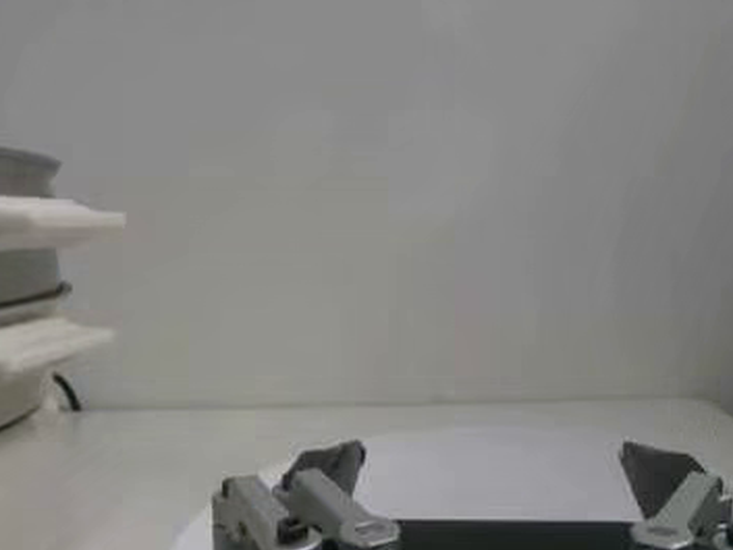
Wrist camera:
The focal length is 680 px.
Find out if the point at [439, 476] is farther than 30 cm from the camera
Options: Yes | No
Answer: Yes
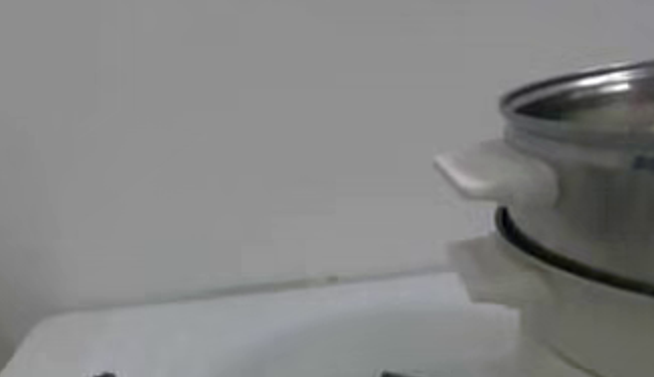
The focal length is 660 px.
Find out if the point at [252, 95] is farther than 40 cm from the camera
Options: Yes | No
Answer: Yes
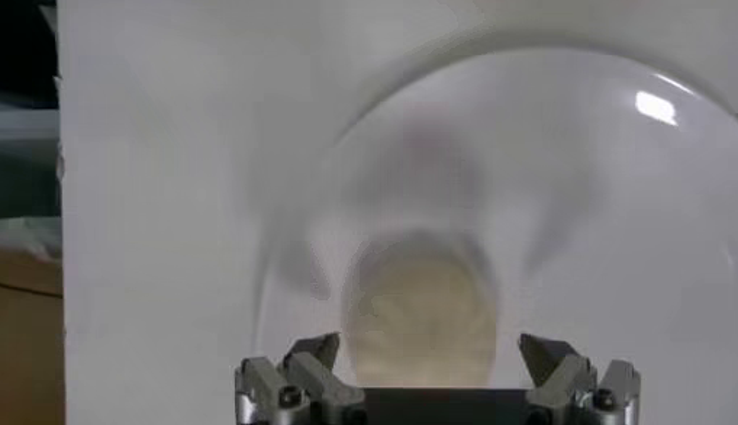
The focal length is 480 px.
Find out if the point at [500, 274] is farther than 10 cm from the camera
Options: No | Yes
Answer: Yes
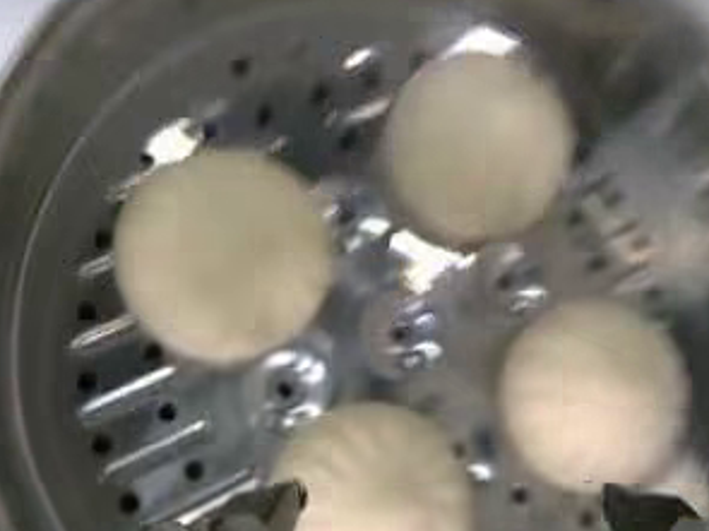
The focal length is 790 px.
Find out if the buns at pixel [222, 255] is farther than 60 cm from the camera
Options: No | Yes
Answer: No
